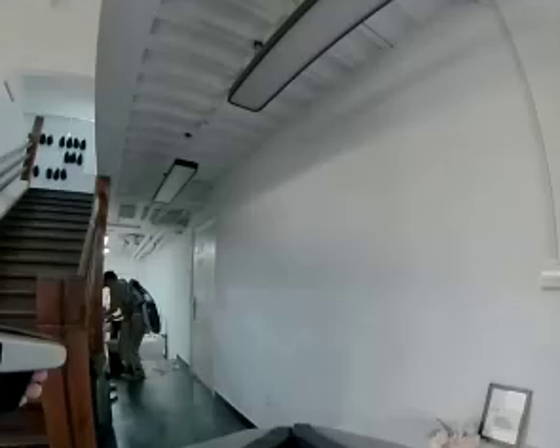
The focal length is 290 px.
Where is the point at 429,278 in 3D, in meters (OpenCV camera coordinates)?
(0.625, 0.209, 1.085)

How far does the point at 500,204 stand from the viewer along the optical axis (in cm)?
89.7

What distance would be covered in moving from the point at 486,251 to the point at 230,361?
8.265ft

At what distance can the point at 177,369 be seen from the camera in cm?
399.1

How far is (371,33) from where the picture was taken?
4.712 ft

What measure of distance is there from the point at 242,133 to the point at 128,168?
1551mm

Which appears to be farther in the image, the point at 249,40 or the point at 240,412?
the point at 240,412

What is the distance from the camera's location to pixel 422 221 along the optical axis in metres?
1.175

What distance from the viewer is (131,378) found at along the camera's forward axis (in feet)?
11.024

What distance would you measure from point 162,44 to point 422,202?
64.61 inches

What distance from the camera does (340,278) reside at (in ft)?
5.057

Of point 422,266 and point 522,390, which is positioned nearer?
point 522,390

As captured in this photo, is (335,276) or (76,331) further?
(335,276)

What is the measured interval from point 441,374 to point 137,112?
2634 mm

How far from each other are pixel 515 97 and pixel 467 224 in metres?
0.535

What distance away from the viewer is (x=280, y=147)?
2378 mm

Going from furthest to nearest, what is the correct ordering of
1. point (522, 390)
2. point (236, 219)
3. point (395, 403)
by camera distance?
point (236, 219)
point (395, 403)
point (522, 390)

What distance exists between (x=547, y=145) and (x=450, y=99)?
1.568ft

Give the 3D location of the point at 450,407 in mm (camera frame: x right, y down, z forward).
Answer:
(673, 691, 857)

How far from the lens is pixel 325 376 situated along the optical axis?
1.492 m

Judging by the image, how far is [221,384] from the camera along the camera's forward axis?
9.197 ft

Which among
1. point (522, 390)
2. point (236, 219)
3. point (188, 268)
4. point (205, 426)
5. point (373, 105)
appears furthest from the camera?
point (188, 268)

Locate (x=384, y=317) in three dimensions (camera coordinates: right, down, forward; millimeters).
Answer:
(494, 432, 1240)
